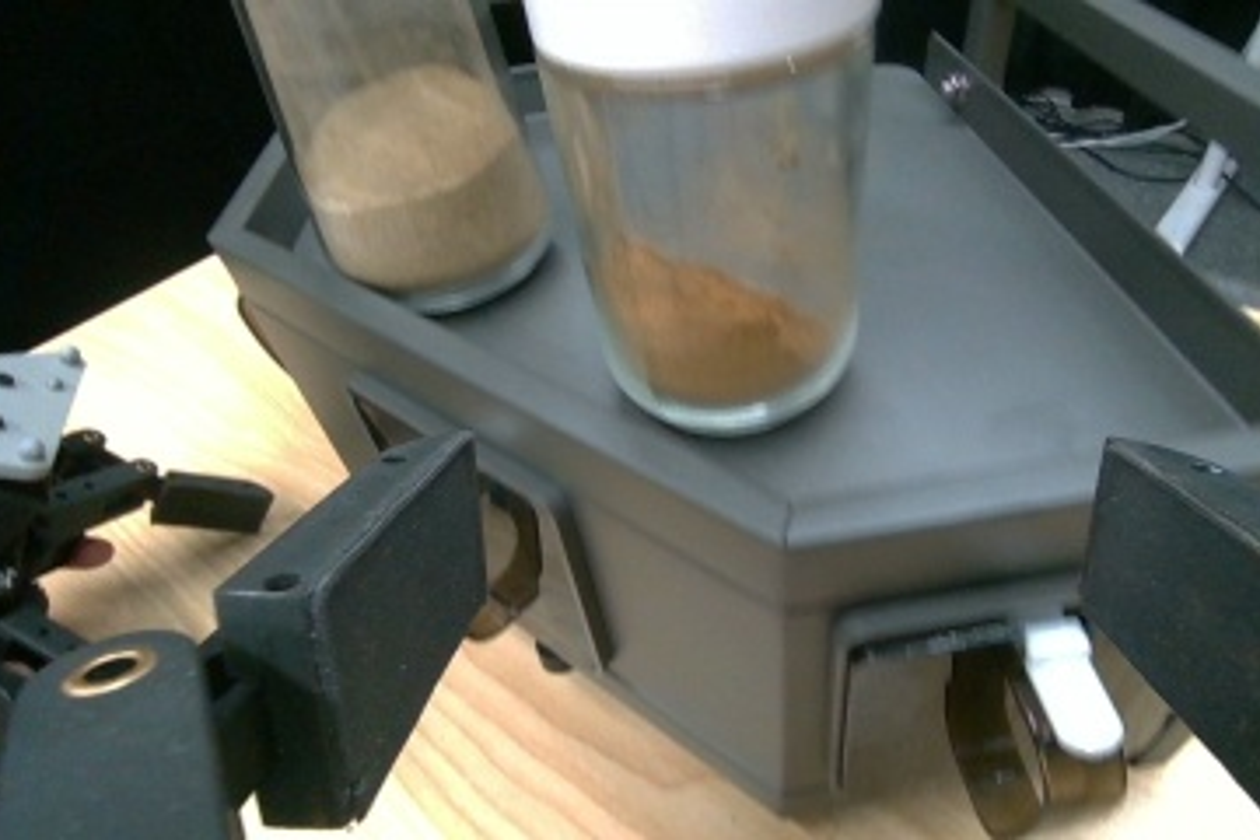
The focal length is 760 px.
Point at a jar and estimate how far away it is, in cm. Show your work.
Position in the image: (386, 85)
Endpoints: (299, 172), (506, 97)
Apparent size = sqrt((506 - 299)^2 + (172 - 97)^2) = 220 px
Actual size ≈ 5.8 cm
Depth = focal length * actual size / apparent size = 760 * 5.8 / 220 = 20.0 cm
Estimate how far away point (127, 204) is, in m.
0.613
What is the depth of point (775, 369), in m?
0.170
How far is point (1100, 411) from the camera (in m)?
0.184
